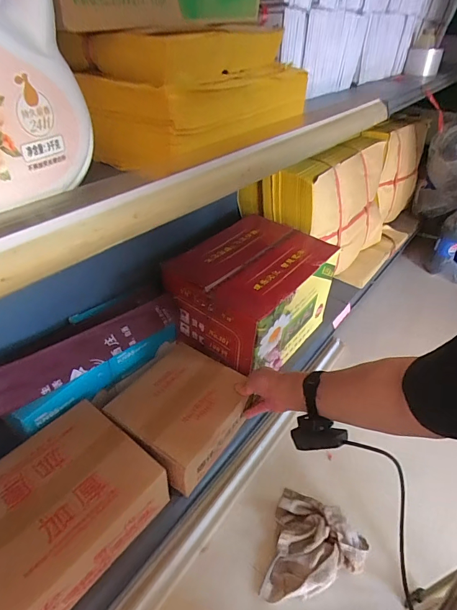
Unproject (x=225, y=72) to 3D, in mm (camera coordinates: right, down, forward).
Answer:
(-4, -247, 390)

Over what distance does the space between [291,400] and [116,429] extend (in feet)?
0.881

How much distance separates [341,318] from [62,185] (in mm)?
739

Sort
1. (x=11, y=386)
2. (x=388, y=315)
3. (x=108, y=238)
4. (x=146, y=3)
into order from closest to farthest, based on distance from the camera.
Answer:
(x=108, y=238)
(x=146, y=3)
(x=11, y=386)
(x=388, y=315)

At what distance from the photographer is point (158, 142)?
0.332 metres

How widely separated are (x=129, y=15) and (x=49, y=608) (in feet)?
2.052

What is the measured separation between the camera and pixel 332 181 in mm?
771

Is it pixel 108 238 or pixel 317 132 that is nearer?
pixel 108 238

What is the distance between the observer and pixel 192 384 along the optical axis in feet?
2.078

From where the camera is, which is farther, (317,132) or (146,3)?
(317,132)

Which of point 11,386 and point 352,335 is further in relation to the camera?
point 352,335

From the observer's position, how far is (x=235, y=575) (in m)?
0.608

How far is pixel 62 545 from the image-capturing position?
44.4cm

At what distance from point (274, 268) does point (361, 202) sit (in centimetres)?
34.2

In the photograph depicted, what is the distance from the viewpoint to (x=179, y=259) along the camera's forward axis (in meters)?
0.700

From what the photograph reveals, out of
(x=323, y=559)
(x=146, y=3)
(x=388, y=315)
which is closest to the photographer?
(x=146, y=3)

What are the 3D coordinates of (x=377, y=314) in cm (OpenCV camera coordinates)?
(48.8, 3.1, 120.3)

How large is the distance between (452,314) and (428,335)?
3.66 inches

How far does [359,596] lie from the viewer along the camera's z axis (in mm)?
587

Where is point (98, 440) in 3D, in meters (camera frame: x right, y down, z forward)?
(-0.194, 0.202, 0.548)

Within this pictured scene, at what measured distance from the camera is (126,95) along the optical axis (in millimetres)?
321

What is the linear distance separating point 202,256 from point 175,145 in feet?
1.248

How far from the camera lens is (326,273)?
0.745m
